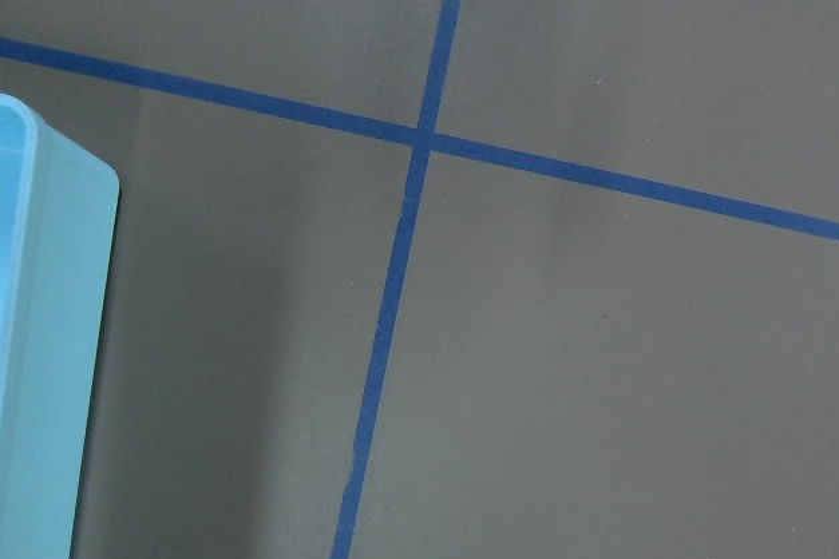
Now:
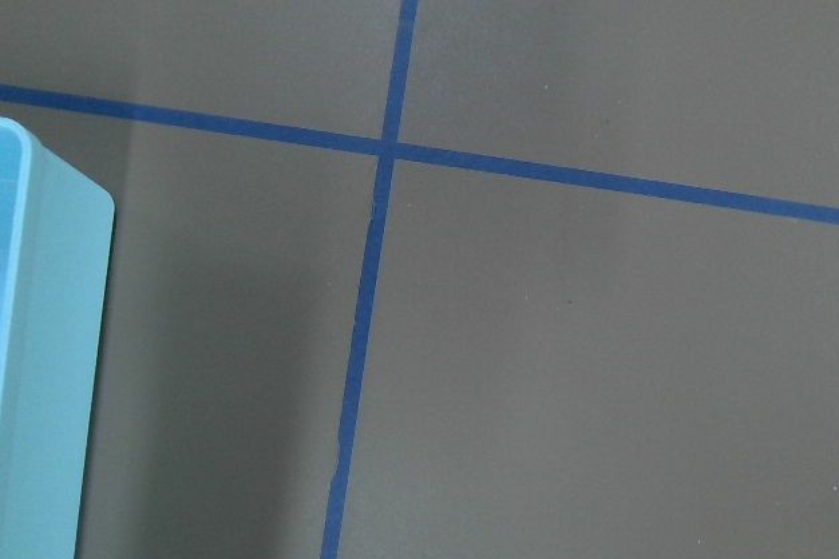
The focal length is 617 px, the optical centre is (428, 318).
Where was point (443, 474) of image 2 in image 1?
[461, 487]
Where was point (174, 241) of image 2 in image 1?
[185, 227]
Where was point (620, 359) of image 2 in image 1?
[651, 378]
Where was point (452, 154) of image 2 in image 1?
[493, 149]
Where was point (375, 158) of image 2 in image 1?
[409, 148]
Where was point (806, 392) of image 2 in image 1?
[832, 420]
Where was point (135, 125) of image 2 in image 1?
[144, 92]
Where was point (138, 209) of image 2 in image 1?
[145, 188]
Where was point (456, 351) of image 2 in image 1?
[483, 361]
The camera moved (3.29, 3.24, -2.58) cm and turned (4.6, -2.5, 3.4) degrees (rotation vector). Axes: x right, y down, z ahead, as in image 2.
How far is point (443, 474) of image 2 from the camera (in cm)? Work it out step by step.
In image 1: (461, 487)
Lens distortion: small
With the camera's turn undone = (461, 487) rotated by (-4.6, 2.5, -3.4) degrees = (501, 539)
Parallax in y = 539 - 474 = 65 px
Pixels from centre = 539 - 318 = 221 px
Depth = (focal length * move down - pixels from centre * move ahead) / parallax = (617 * 3.24 - 221 * (-2.58)) / 65 = (1999.08 - (-570.18)) / 65 = 2569.26 / 65 = 39.5 cm
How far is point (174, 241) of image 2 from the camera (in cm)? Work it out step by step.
In image 1: (185, 227)
Lens distortion: small
With the camera's turn undone = (185, 227) rotated by (-4.6, 2.5, -3.4) degrees = (214, 292)
Parallax in y = 292 - 241 = 51 px
Pixels from centre = 292 - 318 = -26 px
Depth = (focal length * move down - pixels from centre * move ahead) / parallax = (617 * 3.24 - (-26) * (-2.58)) / 51 = (1999.08 - 67.08) / 51 = 1932 / 51 = 37.9 cm
